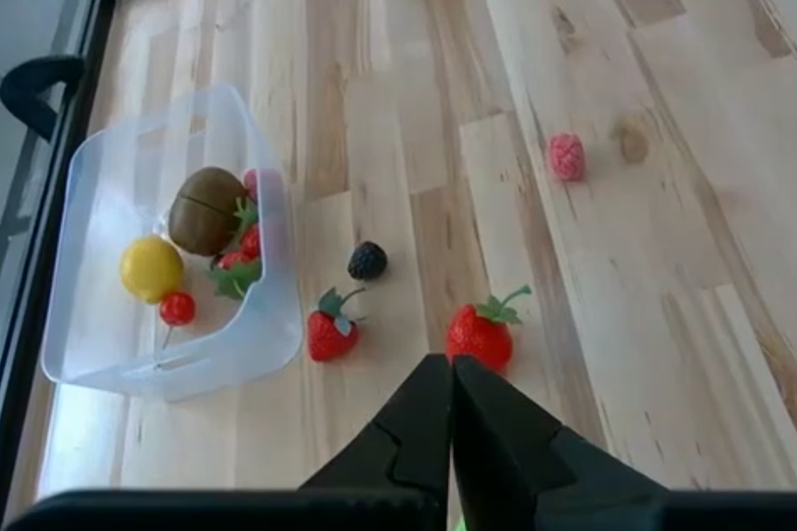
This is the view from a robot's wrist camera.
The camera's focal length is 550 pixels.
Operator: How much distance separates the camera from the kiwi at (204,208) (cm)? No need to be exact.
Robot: 39 cm.
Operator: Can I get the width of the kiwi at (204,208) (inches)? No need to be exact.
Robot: 2 in.
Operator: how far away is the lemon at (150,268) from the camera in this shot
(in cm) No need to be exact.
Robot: 38 cm.
